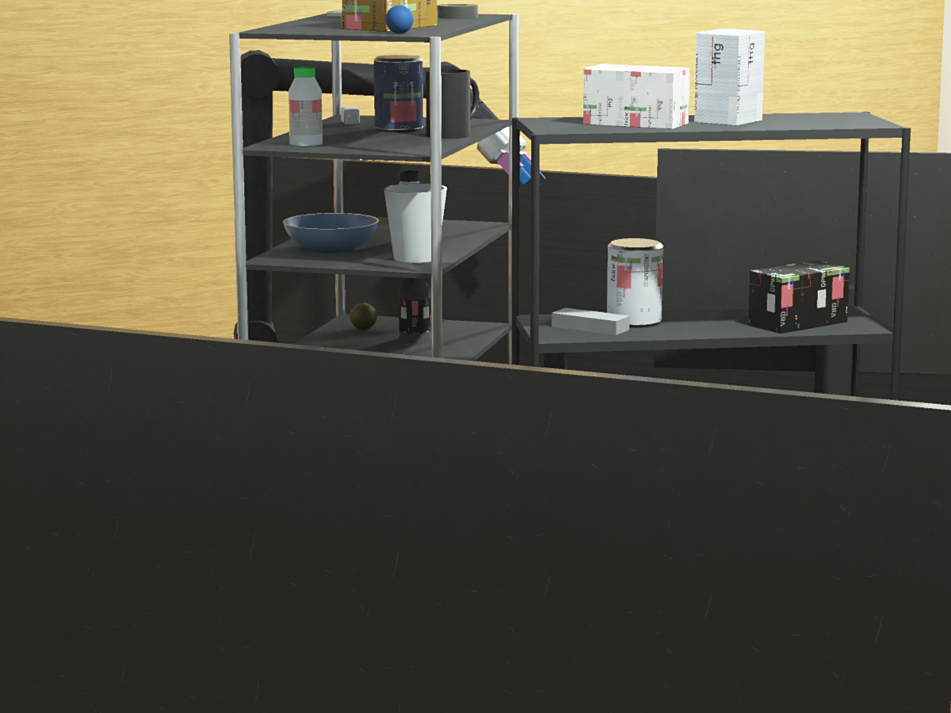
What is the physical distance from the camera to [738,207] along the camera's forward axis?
10.371 feet

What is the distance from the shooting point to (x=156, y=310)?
573.7 cm

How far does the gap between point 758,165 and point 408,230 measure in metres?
0.537

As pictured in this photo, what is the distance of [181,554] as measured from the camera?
288.0 cm

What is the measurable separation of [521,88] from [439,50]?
3202mm

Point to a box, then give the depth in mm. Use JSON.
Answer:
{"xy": [635, 96], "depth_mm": 2762}

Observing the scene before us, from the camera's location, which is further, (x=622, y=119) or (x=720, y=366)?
(x=720, y=366)

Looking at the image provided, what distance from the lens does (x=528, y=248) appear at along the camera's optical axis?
12.600ft

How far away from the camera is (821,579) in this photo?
2.538 metres

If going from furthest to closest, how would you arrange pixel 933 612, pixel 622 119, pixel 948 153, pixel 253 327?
pixel 253 327 → pixel 948 153 → pixel 622 119 → pixel 933 612

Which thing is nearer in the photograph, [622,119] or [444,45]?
[622,119]

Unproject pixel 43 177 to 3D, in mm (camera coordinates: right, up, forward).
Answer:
(-1125, 466, 5529)

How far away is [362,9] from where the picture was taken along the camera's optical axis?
9.843ft

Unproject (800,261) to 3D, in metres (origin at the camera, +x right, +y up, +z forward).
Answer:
(0.486, 0.141, 3.168)

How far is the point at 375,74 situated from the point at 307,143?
0.680 ft

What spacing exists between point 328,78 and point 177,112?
224.5 cm

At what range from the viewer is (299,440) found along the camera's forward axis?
277.1cm

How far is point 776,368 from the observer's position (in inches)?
126.39
